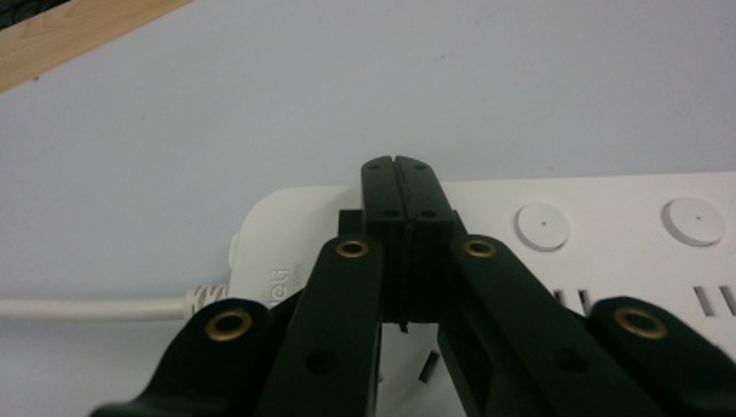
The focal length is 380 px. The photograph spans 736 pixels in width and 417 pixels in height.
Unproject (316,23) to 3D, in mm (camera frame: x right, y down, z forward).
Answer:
(-29, -106, 214)

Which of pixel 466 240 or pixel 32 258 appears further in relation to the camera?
pixel 32 258

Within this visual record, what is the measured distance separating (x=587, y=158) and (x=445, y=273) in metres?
0.12

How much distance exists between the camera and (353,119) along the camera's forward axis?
176 mm

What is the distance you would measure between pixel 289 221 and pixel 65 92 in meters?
0.18

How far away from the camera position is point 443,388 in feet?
0.30

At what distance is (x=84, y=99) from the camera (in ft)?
0.65

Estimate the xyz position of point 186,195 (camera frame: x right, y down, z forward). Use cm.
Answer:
(-7.8, -0.6, 16.2)

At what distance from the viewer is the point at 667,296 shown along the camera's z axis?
99mm

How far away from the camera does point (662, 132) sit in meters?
0.16

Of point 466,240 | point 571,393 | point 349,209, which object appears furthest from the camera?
point 349,209

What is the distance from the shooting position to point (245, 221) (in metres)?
0.12

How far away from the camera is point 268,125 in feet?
0.58

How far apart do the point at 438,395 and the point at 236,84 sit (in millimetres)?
172

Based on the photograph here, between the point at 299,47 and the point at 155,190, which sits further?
the point at 299,47

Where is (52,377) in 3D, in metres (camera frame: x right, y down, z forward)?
(-0.106, 0.057, 0.126)

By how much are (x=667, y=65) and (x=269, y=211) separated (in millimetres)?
200

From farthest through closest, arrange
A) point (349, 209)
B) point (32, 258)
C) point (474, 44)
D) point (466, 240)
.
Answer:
point (474, 44)
point (32, 258)
point (349, 209)
point (466, 240)

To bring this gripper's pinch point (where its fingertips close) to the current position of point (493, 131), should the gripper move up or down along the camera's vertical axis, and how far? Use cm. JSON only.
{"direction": "up", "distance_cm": 3.7}

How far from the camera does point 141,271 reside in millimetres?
144

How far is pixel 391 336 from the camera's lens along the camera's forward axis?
8.8 cm

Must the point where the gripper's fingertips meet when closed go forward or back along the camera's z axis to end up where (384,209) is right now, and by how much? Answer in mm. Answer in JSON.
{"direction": "back", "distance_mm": 29}

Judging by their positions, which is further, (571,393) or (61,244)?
(61,244)

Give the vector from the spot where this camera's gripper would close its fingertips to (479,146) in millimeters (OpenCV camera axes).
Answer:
(39, -29, 53)

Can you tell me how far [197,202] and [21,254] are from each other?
0.07 metres

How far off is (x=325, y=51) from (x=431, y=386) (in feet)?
0.57

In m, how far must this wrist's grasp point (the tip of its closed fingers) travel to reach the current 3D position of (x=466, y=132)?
0.07
